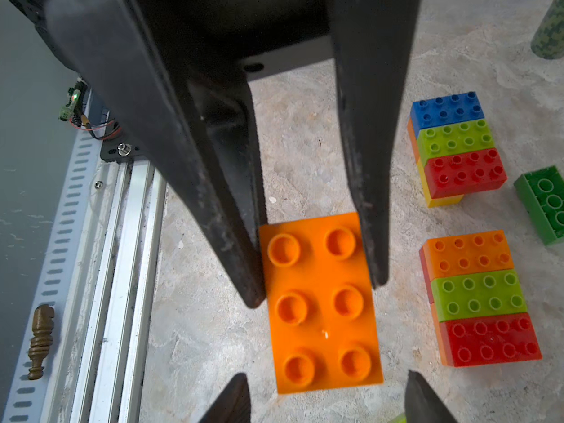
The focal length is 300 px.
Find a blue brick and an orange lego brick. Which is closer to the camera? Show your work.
Blue brick: at (443, 110), depth ≈ 30.4 cm
Orange lego brick: at (314, 264), depth ≈ 9.4 cm
Comparison: 9.4 < 30.4
Answer: orange lego brick
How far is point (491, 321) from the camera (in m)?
0.24
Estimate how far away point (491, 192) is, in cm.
32.3
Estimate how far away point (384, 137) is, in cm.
7.1
